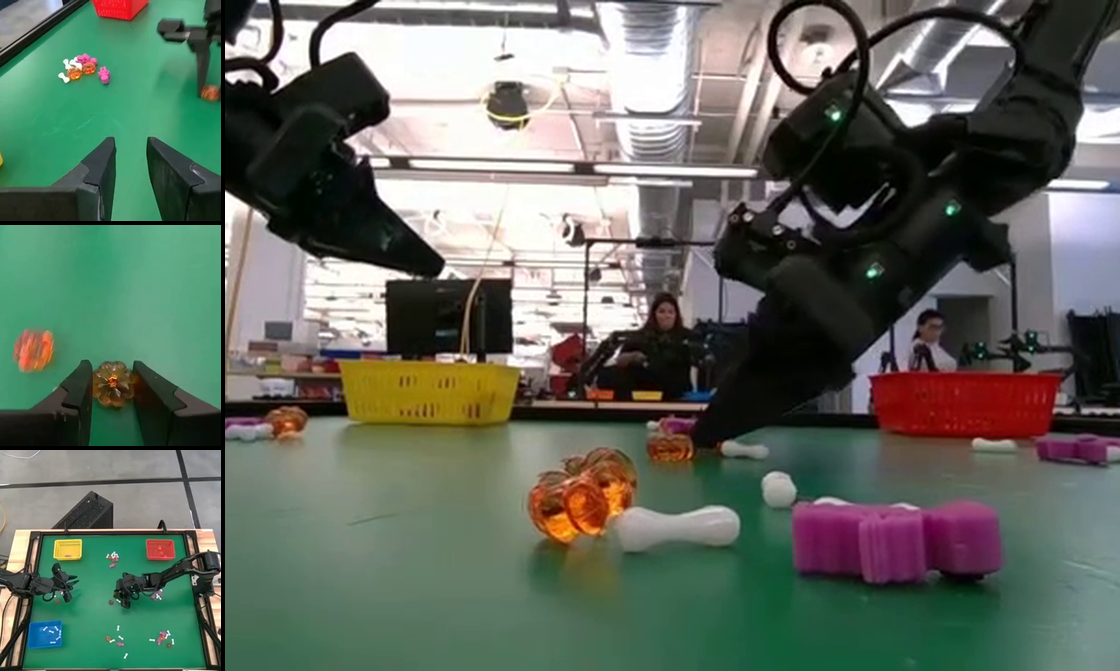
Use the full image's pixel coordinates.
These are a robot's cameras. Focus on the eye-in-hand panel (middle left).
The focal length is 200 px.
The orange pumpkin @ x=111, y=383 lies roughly 0.3 inches from the fingertips.
